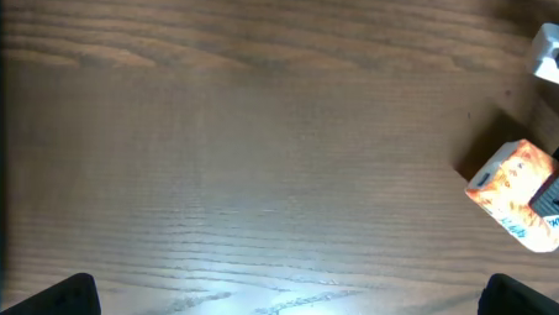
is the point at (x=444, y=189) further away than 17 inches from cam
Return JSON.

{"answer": false}

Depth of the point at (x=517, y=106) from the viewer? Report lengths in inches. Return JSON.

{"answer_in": 13}

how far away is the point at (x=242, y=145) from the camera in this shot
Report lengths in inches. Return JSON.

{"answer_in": 13}

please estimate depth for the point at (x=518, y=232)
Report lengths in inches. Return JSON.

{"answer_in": 11}

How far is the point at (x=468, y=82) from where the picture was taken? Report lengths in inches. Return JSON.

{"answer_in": 13}

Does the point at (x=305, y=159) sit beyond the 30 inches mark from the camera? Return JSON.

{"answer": false}

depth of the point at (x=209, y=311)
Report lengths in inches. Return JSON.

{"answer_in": 13}

